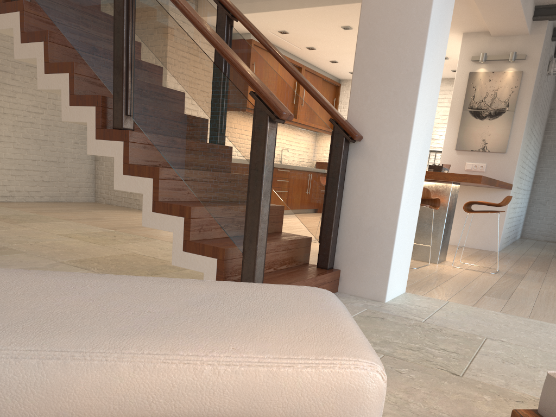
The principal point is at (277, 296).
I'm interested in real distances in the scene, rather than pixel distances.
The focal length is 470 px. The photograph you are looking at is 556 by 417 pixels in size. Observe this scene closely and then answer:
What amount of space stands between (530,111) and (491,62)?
819 millimetres

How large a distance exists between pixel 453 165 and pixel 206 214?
5101 mm

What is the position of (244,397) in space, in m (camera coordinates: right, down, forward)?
(-0.05, 0.16, 0.74)

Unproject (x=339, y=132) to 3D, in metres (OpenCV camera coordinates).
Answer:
(0.39, -1.05, 3.02)

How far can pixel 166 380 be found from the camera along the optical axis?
2.34 feet

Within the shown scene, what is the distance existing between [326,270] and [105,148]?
1591mm

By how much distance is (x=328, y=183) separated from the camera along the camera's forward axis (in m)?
3.12

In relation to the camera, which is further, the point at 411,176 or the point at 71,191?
the point at 71,191

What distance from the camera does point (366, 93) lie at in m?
2.98

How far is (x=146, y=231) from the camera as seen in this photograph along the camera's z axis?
5.22 m

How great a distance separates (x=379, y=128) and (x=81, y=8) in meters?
1.95

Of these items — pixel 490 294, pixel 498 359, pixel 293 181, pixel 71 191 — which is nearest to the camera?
pixel 498 359

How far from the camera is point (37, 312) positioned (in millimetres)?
795

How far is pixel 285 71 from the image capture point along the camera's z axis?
8.40 metres

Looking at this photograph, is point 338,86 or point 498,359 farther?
point 338,86

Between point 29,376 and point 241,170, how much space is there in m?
1.93

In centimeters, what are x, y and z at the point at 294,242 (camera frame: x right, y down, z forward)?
(11, -36, 315)

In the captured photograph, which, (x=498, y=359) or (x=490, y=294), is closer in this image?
(x=498, y=359)

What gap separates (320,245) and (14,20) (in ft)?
8.24

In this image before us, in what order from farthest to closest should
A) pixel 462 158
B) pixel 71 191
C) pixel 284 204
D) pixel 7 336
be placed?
pixel 284 204, pixel 71 191, pixel 462 158, pixel 7 336

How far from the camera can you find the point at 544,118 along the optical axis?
825 centimetres

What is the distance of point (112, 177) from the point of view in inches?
298

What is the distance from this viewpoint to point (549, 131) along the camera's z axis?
8.81m
